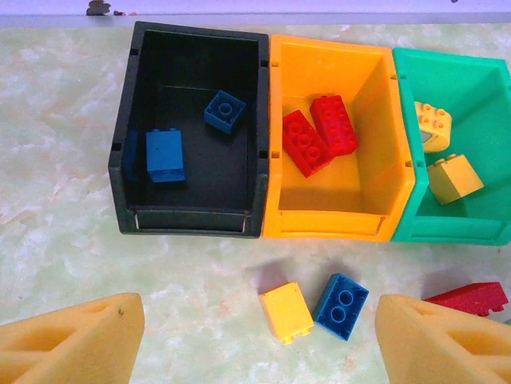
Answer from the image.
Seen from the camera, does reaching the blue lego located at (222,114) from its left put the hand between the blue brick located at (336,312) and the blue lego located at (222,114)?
no
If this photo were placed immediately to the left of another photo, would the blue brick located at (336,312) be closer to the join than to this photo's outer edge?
yes
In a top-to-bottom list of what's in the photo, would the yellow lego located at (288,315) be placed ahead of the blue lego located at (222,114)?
no
